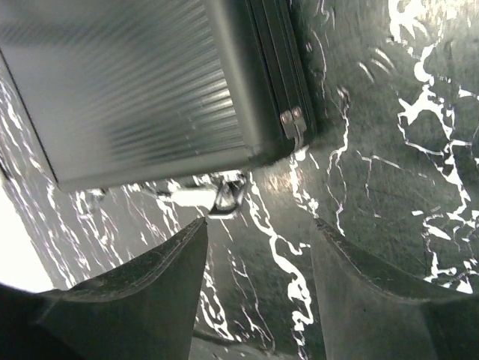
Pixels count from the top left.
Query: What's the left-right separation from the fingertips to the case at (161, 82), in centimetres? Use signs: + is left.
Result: +5.2
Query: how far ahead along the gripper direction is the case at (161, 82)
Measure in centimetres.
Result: 9.1
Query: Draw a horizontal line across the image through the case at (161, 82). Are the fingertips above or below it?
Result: below
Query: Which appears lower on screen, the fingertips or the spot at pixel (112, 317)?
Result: the spot at pixel (112, 317)
